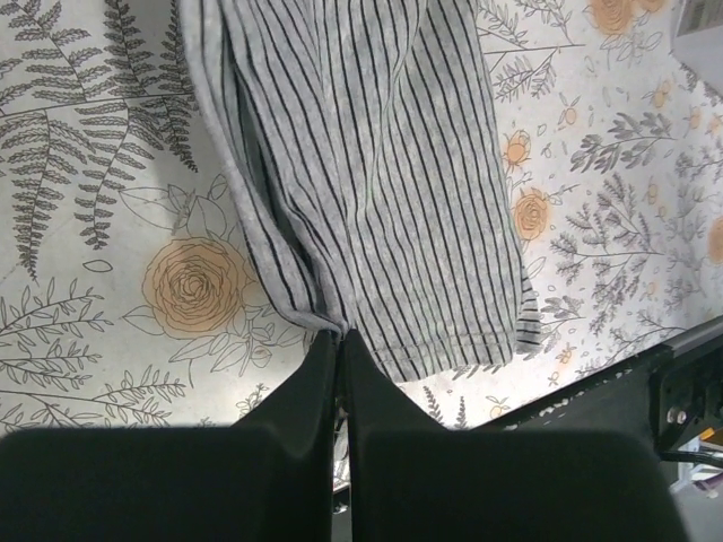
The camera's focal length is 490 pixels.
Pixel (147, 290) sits 0.181 m from the camera.
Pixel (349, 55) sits 0.203 m from the camera.
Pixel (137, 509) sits 0.030 m from the camera.
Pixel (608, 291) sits 0.325 m from the camera.
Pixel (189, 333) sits 0.190 m from the camera.
